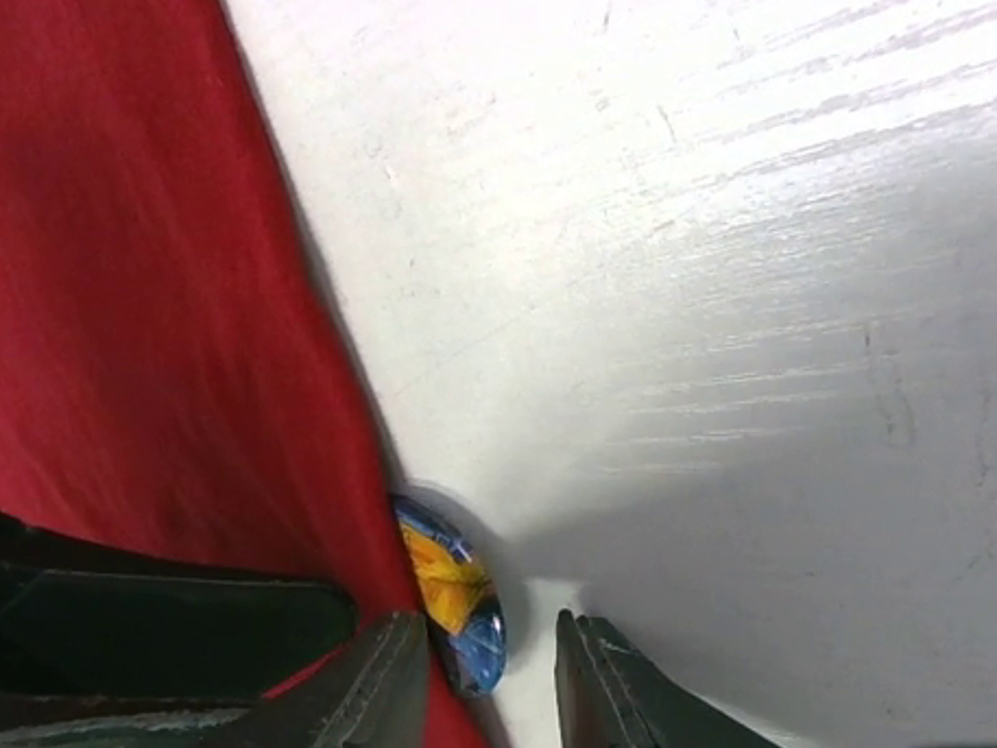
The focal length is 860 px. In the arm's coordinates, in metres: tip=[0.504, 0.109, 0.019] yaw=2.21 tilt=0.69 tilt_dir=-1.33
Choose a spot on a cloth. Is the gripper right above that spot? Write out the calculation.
Cloth: at (59, 306)
Spot straight below the gripper: (511, 555)
Offset right in the image ≈ -0.142 m
Offset up in the image ≈ 0.010 m
Image right, in the arm's axes = (cos(yaw), sin(yaw)) = (cos(2.21), sin(2.21)) = (-0.597, 0.803)
Image up, in the arm's axes = (-sin(yaw), cos(yaw)) = (-0.803, -0.597)
Move = offset right × image right + offset up × image up = -0.142 × (-0.597, 0.803) + 0.010 × (-0.803, -0.597) = (0.077, -0.120) m
Goal = tip + move = (0.504, 0.109) + (0.077, -0.120) = (0.581, -0.011) m
Length of the move = √(0.077² + (-0.120)²) = 0.143 m
Lined up (within 0.02 m)? 0.143 ≥ 0.02, so no
